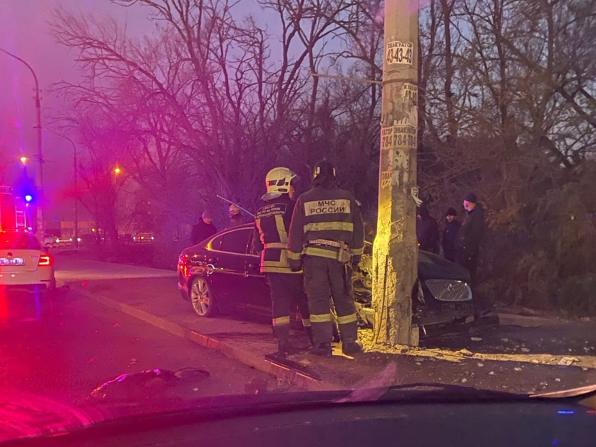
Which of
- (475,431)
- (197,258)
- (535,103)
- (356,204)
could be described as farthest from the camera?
(535,103)

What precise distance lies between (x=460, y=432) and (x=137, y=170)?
68.9ft

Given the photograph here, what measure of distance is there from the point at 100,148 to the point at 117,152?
614 mm

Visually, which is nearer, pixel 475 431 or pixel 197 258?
pixel 475 431

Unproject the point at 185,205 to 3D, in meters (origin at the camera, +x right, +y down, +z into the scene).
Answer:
(-4.52, -0.72, 21.73)

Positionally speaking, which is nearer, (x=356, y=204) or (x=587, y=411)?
(x=587, y=411)

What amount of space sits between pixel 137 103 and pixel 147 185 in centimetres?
712

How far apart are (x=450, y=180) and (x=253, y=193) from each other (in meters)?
7.13

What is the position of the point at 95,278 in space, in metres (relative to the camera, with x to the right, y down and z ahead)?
(-5.48, 1.49, 14.65)

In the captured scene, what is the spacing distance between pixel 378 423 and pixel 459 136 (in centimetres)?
912

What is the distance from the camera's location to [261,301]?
23.4 ft

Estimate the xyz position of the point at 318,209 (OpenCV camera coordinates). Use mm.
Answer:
(197, -131, 5234)

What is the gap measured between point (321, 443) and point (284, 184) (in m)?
3.62

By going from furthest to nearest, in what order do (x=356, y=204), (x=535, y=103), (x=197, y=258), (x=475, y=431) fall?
(x=535, y=103), (x=197, y=258), (x=356, y=204), (x=475, y=431)

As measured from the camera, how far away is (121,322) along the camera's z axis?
28.0ft

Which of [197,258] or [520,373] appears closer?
[520,373]

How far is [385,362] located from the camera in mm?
4959

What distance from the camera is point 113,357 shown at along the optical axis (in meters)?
6.13

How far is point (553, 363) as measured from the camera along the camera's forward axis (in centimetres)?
499

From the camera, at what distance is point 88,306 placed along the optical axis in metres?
10.3

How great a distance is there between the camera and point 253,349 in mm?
5954

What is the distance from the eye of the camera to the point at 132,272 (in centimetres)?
1648

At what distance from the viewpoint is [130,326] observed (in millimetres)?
8155
